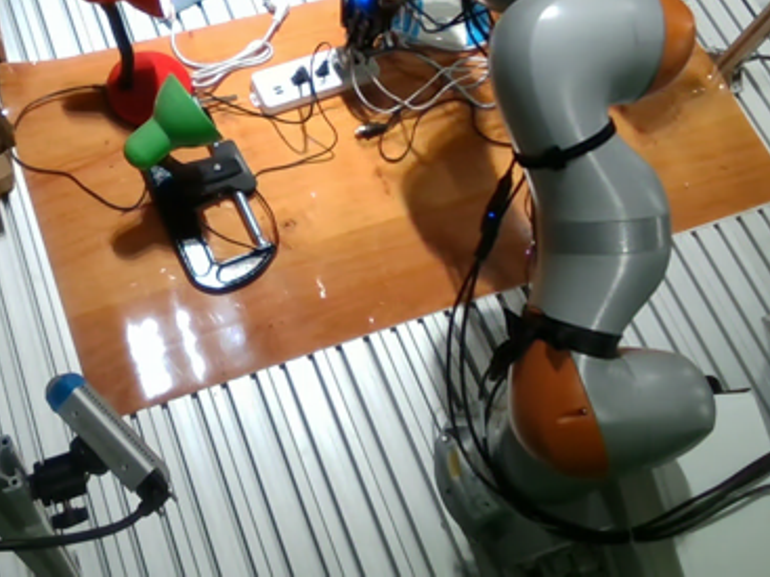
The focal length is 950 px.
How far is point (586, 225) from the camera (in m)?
0.957
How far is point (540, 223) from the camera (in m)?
1.007
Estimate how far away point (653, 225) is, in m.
0.953
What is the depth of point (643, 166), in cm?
95.8
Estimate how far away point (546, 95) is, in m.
0.935
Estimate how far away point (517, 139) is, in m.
0.990
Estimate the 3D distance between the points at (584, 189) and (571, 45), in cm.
14.5
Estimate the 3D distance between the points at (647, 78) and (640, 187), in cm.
11.1
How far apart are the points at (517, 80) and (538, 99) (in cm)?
2.8
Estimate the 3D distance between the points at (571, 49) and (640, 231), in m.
0.195
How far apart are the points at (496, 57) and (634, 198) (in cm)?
19.6
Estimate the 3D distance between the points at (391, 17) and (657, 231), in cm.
60.6
